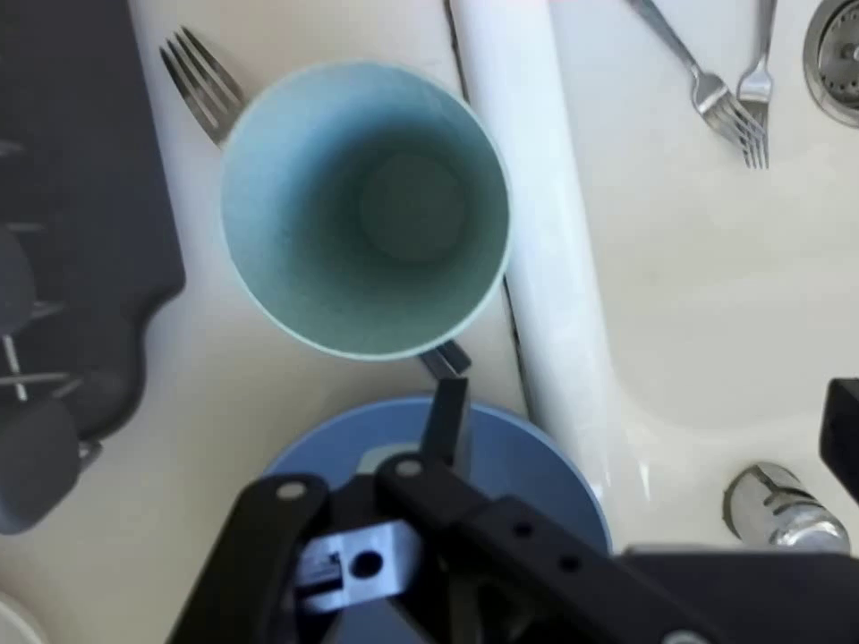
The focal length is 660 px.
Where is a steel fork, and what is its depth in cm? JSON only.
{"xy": [220, 115], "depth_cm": 29.6}
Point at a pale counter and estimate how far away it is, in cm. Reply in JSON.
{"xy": [204, 428], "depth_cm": 33.5}
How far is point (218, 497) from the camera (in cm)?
34.3
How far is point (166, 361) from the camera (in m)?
0.33
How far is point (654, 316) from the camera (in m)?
0.51
